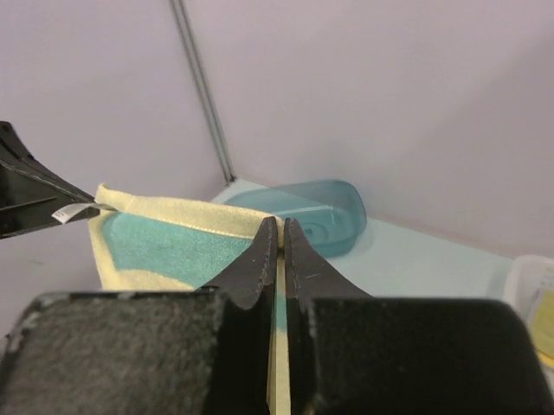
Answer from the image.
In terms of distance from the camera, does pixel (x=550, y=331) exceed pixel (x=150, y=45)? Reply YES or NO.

NO

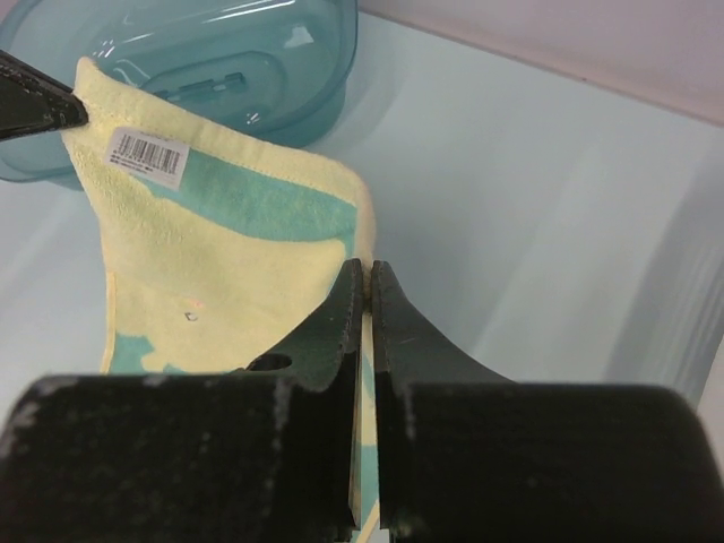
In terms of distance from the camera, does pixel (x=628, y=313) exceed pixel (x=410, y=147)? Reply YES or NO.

NO

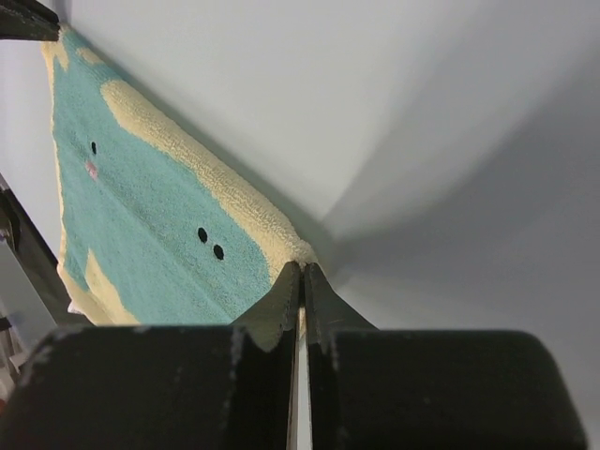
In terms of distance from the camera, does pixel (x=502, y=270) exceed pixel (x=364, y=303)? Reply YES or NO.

NO

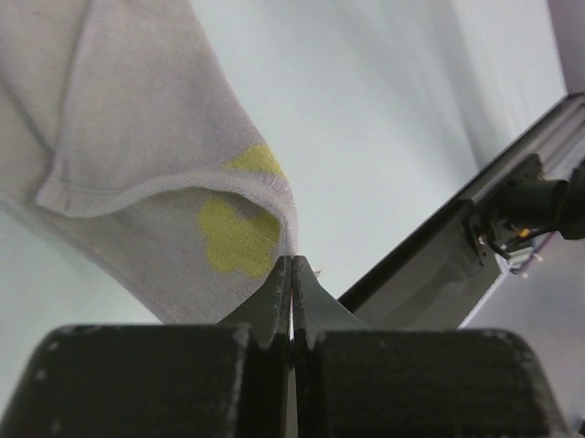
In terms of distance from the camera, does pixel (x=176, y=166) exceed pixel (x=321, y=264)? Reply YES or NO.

NO

